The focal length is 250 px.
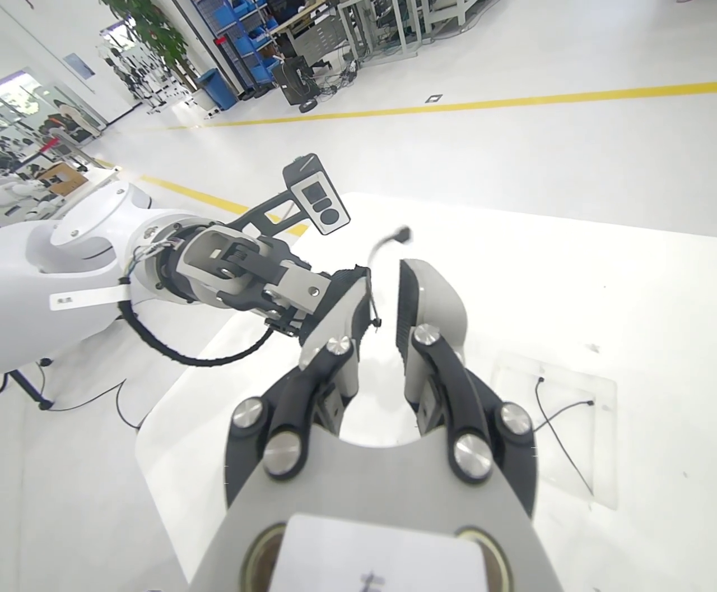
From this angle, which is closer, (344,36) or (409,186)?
(409,186)

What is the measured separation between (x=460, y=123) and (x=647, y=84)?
1046 millimetres

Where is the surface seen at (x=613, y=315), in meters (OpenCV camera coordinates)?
(0.267, 0.045, 0.286)

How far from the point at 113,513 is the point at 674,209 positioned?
274.8 cm

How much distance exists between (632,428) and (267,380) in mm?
429

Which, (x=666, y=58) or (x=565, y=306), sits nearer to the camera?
(x=565, y=306)

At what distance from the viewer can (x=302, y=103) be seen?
3.228 meters

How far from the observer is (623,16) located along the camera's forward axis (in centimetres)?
194.5

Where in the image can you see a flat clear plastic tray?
(599, 449)

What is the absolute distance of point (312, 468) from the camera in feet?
0.194

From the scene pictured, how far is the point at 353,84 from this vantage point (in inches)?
121.73

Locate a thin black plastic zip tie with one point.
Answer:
(401, 235)

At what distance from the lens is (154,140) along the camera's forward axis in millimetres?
4316

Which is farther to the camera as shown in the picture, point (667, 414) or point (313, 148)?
point (313, 148)

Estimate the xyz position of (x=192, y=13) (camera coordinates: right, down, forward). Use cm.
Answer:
(-264.8, -372.4, 351.5)

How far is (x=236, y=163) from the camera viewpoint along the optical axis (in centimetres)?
286.6

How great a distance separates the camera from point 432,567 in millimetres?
43

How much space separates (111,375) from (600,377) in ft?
7.854

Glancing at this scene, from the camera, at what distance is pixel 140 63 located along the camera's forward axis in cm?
428.1
